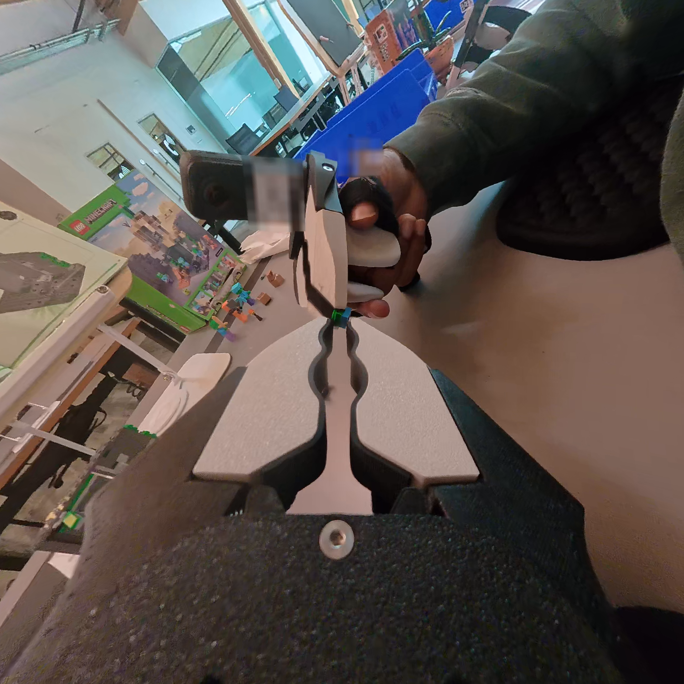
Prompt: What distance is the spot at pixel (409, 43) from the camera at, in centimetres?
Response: 86.4 centimetres

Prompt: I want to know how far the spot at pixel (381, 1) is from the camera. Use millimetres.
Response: 4098 millimetres

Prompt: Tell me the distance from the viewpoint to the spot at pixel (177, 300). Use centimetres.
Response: 55.4 centimetres

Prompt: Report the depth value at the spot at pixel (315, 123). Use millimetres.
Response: 3577 millimetres

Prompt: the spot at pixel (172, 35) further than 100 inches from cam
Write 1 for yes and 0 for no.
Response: 1

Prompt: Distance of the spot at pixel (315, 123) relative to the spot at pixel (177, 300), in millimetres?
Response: 4013 millimetres

